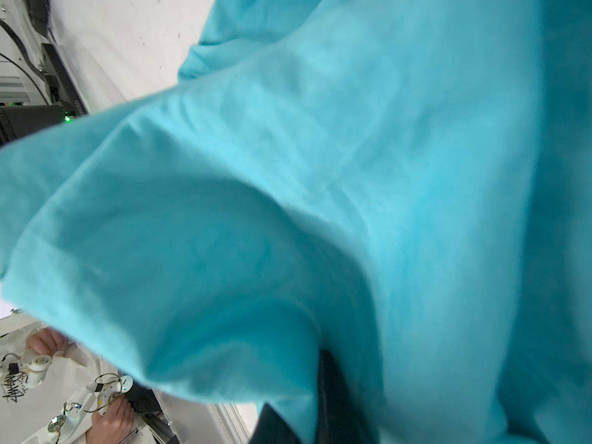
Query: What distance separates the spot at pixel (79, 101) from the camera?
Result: roughly 0.297m
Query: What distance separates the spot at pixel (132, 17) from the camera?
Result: roughly 0.177m
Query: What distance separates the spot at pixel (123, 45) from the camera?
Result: roughly 0.198m
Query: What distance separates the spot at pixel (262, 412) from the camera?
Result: roughly 0.067m
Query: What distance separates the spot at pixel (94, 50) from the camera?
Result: roughly 0.241m
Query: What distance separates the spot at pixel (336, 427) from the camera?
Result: roughly 0.061m
